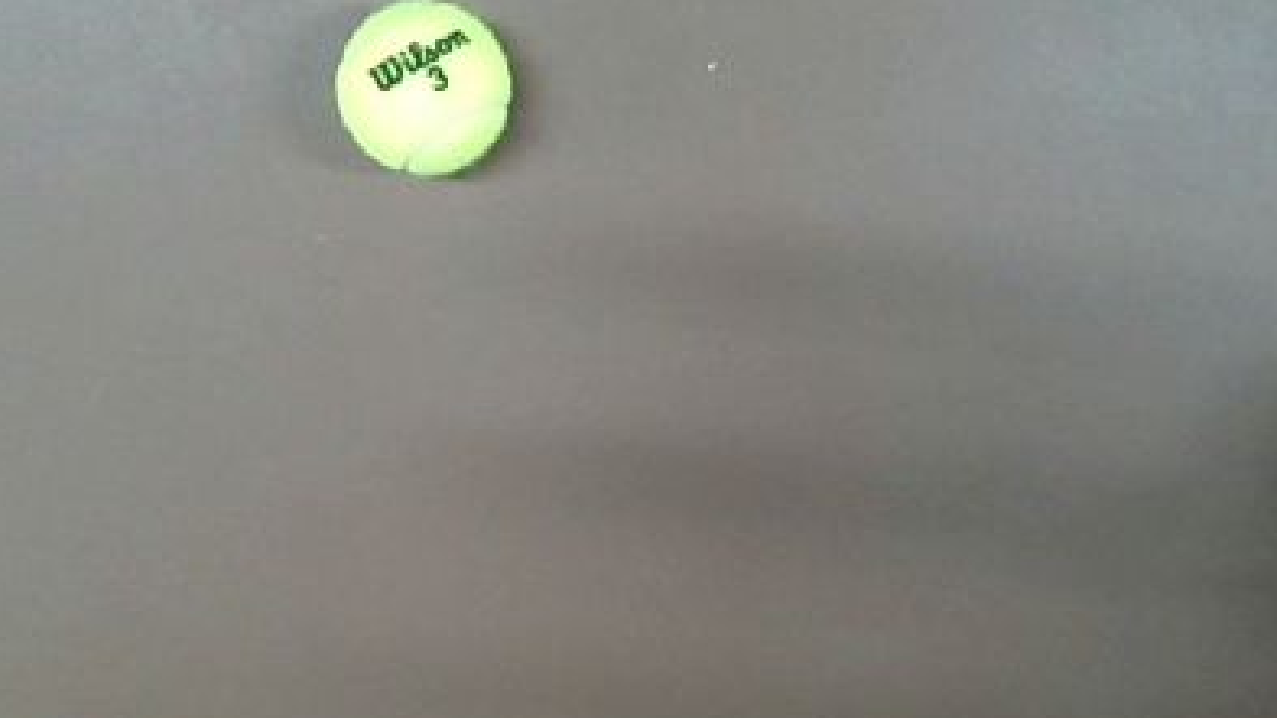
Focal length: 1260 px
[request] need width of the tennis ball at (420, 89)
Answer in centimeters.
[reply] 6.9 cm
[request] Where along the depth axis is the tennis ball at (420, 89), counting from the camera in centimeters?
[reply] 47.5 cm
